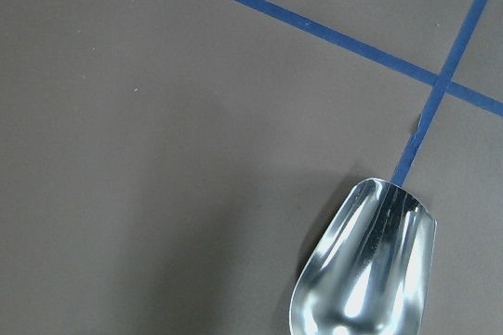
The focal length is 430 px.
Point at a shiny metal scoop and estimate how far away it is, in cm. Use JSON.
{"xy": [357, 302], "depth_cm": 31.9}
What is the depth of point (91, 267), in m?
0.355
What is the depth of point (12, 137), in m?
0.356
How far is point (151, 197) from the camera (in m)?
0.353
